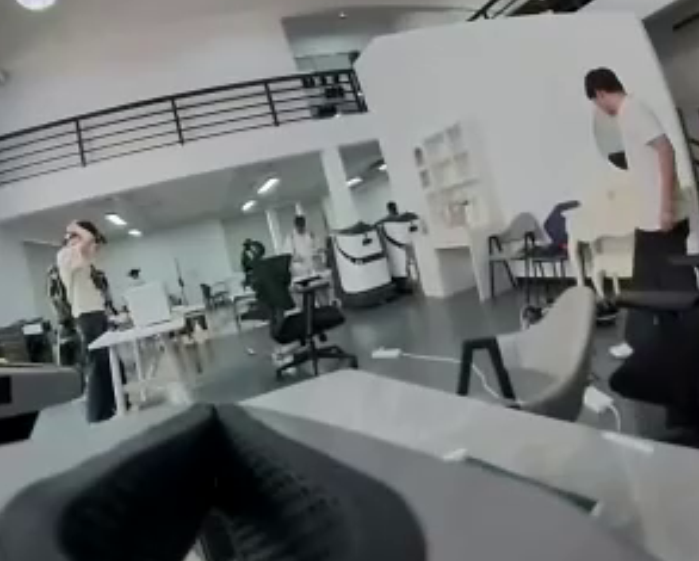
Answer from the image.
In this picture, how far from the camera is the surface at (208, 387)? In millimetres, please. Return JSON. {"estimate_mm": 3080}
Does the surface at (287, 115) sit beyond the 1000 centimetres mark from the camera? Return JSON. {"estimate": false}
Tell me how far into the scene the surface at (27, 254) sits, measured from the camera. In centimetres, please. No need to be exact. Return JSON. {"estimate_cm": 442}
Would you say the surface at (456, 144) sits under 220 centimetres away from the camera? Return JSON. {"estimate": false}
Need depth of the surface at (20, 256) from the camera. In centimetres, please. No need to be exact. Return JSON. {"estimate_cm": 420}
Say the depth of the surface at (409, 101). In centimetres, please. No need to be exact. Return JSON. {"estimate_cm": 485}
